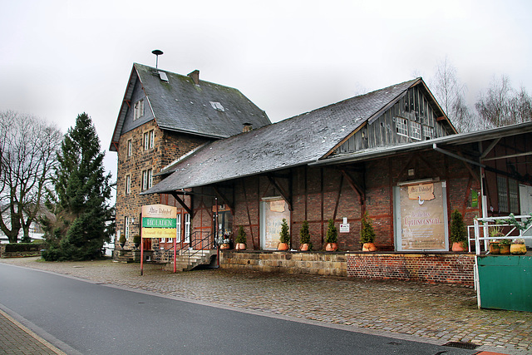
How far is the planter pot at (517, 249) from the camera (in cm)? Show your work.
Endpoints: (509, 250), (526, 250)
Actual size ≈ 30.0 cm
Size in the image = 526 - 509 = 17 px
Focal length ≈ 440 px
Distance from the camera = focal length * actual size / size in the image = 440 * 30.0 / 17 = 776.5 cm
